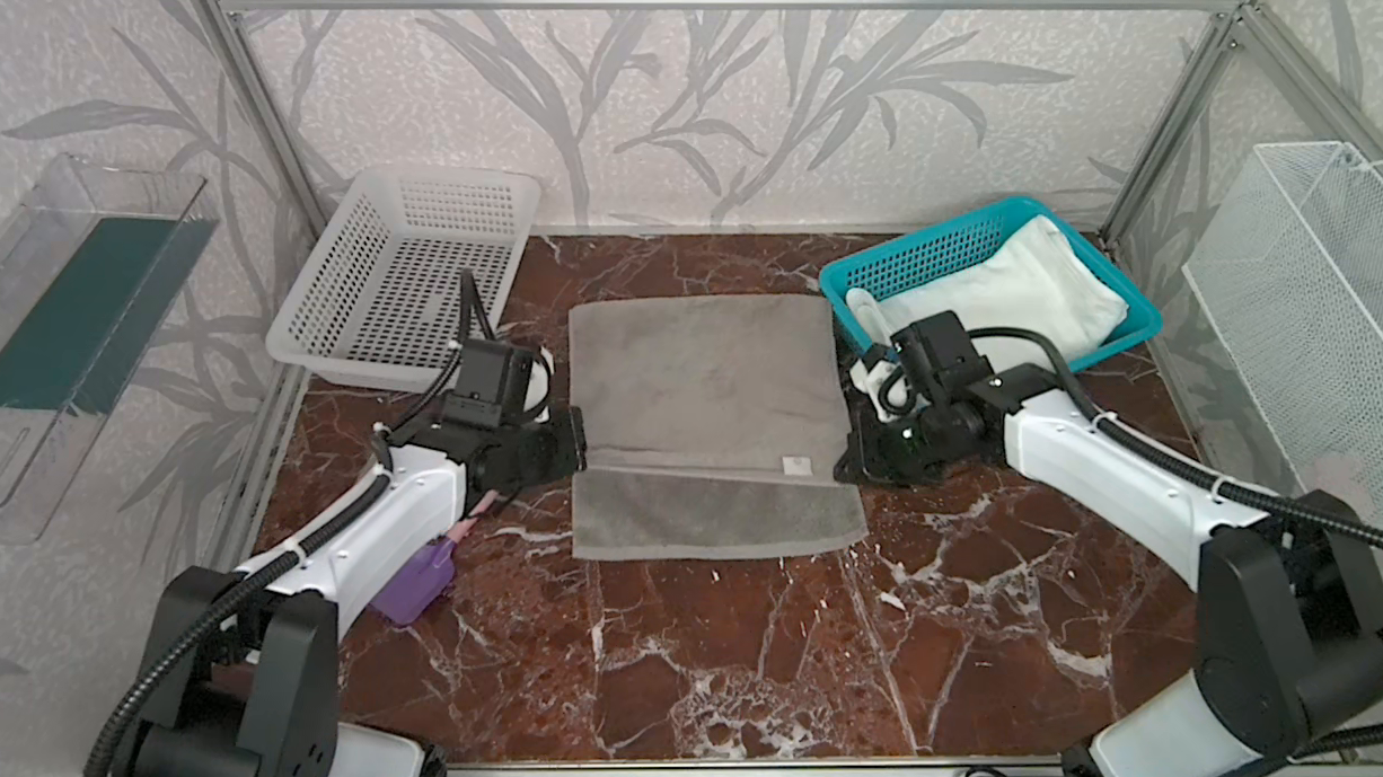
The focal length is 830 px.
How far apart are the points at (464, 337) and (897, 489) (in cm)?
43.9
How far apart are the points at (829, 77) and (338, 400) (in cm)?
76.3
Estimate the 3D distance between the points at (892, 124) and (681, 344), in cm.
42.6
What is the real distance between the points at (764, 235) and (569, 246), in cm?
29.4
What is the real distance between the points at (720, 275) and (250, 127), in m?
0.661
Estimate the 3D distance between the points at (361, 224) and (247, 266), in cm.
15.5
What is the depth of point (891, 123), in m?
1.156
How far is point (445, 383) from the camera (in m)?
0.716
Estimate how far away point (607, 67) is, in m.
1.079
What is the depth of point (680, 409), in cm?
103.0
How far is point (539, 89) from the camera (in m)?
1.103
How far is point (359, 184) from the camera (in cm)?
118.8
